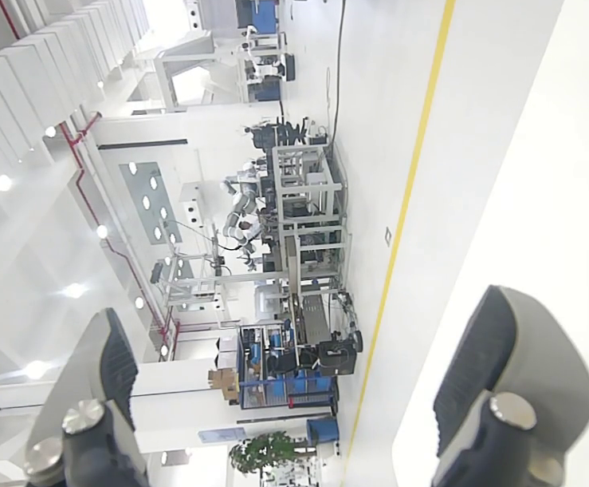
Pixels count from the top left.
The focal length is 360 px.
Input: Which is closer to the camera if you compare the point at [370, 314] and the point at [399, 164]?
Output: point at [399, 164]
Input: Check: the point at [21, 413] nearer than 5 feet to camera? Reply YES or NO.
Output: NO
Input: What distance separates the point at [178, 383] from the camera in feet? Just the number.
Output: 17.9
